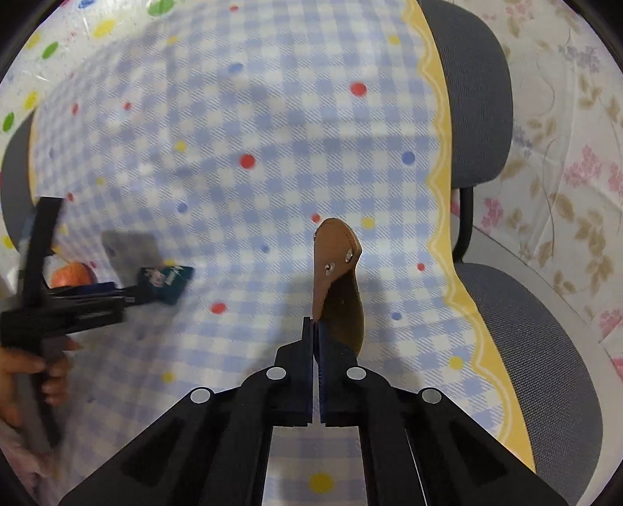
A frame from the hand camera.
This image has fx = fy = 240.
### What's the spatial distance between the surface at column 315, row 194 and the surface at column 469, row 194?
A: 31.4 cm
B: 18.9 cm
B: 18.9 cm

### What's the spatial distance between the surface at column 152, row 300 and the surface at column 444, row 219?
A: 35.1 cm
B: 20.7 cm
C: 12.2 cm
A: 35.1 cm

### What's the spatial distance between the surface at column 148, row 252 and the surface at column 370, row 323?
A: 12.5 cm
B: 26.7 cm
B: 26.7 cm

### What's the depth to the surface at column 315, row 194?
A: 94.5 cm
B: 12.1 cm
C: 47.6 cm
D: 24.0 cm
D: 24.0 cm

